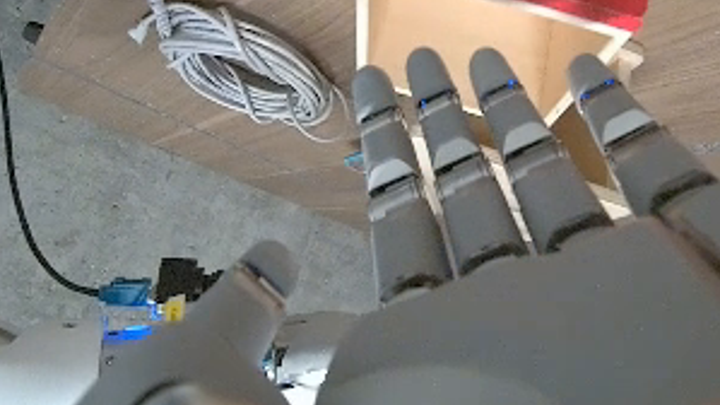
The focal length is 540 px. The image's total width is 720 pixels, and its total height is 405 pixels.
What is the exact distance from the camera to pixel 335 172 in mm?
796

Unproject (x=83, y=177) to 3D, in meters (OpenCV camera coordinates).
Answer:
(-0.423, -0.043, 0.902)

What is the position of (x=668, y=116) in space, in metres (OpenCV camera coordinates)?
(0.252, -0.063, 0.403)

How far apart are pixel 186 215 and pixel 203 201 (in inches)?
1.41

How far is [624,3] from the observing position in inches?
7.23

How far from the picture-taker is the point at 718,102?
0.363 metres

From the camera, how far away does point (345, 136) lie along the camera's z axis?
642 millimetres

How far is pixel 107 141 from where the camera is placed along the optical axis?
3.022 feet

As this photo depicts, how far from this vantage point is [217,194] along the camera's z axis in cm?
101.0

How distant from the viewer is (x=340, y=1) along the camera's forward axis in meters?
0.386

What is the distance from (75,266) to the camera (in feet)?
2.944

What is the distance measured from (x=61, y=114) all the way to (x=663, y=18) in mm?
871

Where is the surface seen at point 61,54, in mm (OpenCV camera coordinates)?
(-337, -160, 652)

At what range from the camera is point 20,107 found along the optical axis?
0.862 metres
